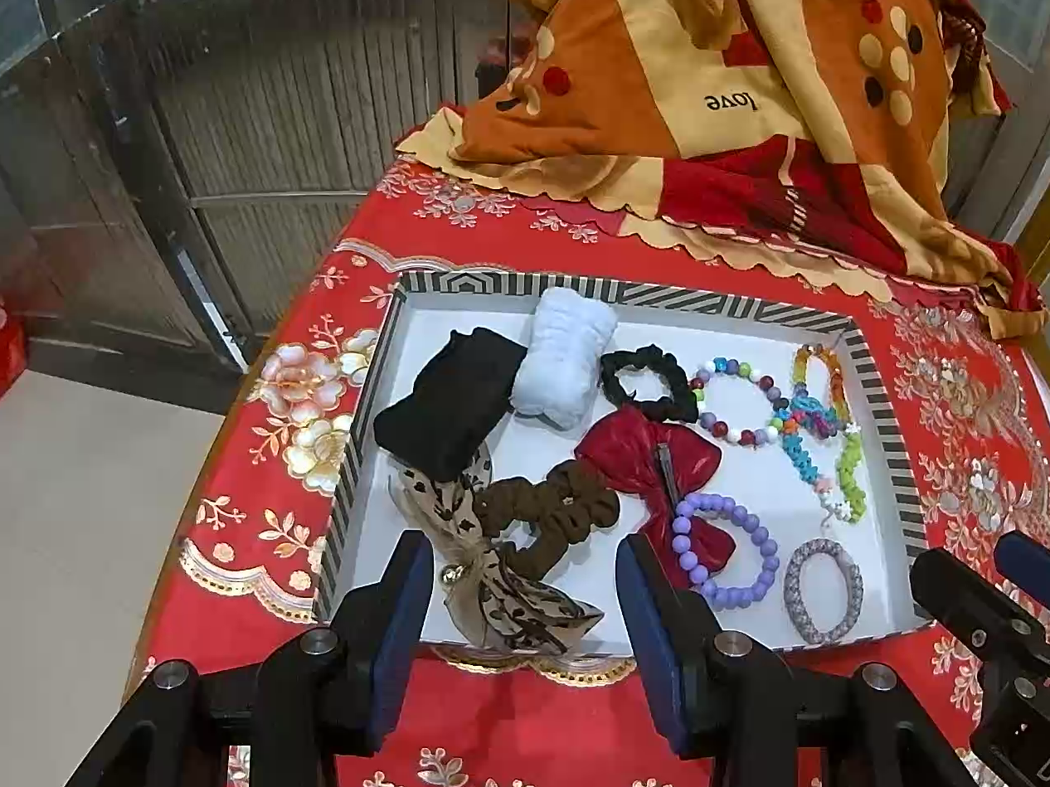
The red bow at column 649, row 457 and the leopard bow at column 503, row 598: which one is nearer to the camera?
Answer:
The leopard bow.
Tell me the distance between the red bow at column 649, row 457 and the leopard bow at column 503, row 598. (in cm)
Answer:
11.3 centimetres.
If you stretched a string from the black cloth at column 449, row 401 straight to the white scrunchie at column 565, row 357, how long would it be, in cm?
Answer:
6.9 centimetres.
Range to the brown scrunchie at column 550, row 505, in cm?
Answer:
25.6 centimetres.
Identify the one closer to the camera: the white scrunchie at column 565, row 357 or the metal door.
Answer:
The white scrunchie.
